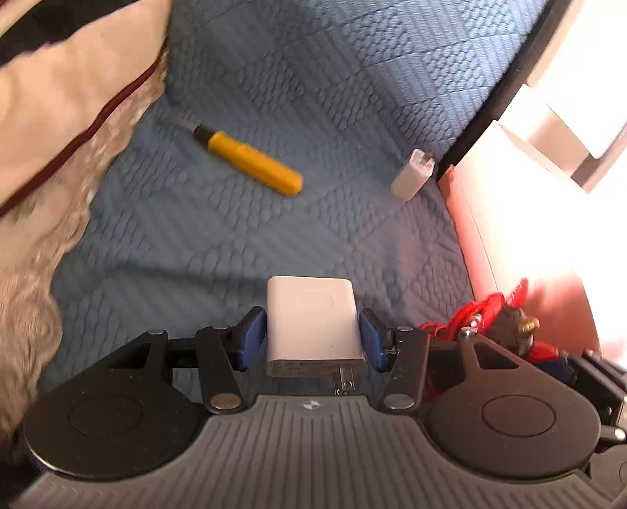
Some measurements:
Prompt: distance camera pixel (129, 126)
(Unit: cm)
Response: 23.2 cm.

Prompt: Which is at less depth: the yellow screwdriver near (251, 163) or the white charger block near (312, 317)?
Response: The white charger block.

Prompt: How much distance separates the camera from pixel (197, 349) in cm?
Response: 8.4 cm.

